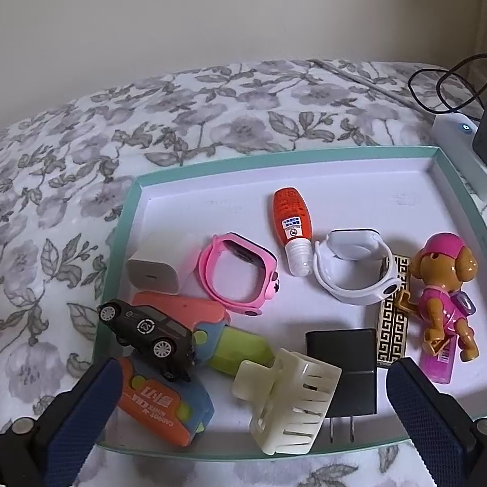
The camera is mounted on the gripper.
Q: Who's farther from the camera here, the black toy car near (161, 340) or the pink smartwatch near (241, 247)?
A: pink smartwatch
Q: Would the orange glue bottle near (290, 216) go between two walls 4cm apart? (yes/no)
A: Yes.
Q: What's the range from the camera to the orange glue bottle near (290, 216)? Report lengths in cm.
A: 23.5
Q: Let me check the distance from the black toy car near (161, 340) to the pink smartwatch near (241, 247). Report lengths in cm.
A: 9.3
